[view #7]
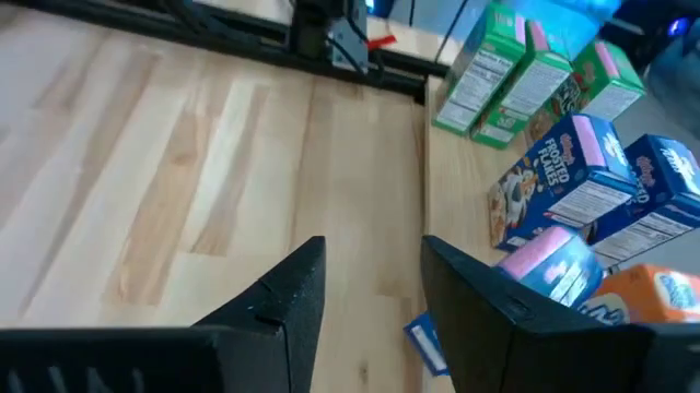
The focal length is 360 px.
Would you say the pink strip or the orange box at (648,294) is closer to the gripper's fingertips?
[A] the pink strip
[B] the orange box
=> B
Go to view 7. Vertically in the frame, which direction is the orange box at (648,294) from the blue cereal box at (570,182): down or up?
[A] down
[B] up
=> A
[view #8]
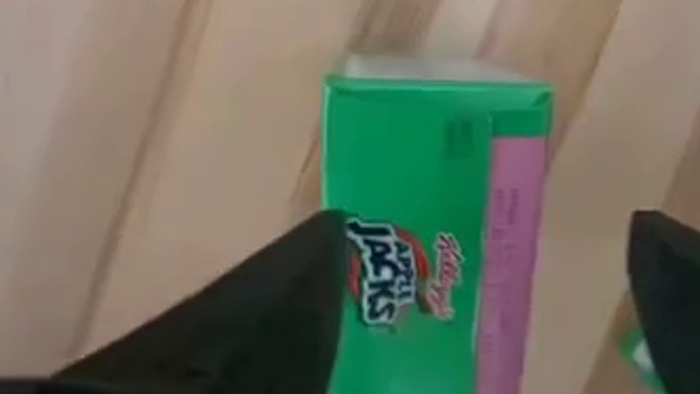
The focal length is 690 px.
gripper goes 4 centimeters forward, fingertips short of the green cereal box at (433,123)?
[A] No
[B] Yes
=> A
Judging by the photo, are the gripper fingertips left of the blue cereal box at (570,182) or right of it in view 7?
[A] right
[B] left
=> B
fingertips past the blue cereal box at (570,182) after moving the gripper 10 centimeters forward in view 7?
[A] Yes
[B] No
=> B
